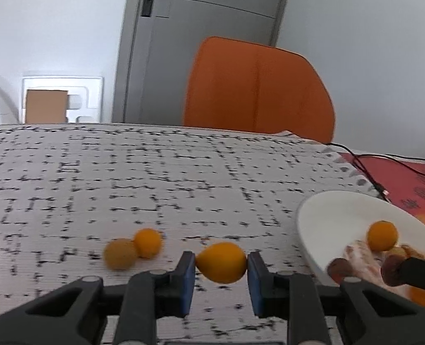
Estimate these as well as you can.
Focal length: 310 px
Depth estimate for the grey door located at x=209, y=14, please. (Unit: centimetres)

About 153.2 cm from the camera.

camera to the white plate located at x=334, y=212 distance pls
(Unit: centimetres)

Maybe 32.8 cm.

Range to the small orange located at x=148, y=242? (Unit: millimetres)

The depth is 243 mm.

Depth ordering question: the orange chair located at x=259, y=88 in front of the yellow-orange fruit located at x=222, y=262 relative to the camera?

no

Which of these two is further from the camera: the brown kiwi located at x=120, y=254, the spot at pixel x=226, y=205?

Farther: the spot at pixel x=226, y=205

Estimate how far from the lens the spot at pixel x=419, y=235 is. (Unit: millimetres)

Roughly 308 mm from the viewpoint.

